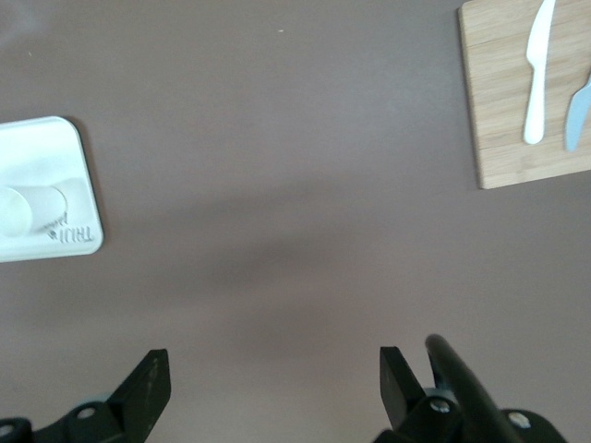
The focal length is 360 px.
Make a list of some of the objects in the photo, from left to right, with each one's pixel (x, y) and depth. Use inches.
1. white cup: [23, 210], 19.8 in
2. white plastic tray: [42, 151], 22.1 in
3. wooden cutting board: [495, 33], 17.6 in
4. white plastic knife: [538, 41], 17.5 in

